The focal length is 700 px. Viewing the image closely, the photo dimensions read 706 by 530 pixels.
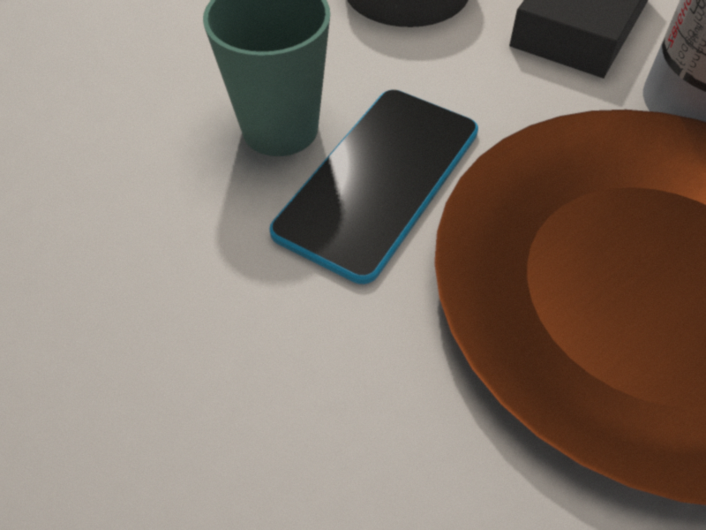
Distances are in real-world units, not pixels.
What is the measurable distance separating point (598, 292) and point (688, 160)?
0.126 metres

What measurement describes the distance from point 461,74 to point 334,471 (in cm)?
31.9

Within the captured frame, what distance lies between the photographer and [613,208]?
45.3 centimetres

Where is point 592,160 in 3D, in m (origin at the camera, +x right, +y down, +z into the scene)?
(0.159, -0.070, 0.468)

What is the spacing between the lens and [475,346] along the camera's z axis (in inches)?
14.89

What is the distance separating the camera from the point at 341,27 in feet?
1.865

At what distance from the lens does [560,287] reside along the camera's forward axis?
1.370 ft

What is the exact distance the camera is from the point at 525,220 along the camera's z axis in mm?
443

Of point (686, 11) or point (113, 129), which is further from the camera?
point (113, 129)

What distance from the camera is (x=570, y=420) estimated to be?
358mm

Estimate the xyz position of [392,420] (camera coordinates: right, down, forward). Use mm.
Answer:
(21, 82, 374)

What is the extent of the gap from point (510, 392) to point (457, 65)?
0.924 feet

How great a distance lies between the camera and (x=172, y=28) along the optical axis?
56.8 cm

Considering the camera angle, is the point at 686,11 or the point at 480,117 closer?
the point at 686,11

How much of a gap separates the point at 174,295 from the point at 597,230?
0.865ft

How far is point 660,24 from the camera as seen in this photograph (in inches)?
22.42

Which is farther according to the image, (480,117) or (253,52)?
(480,117)
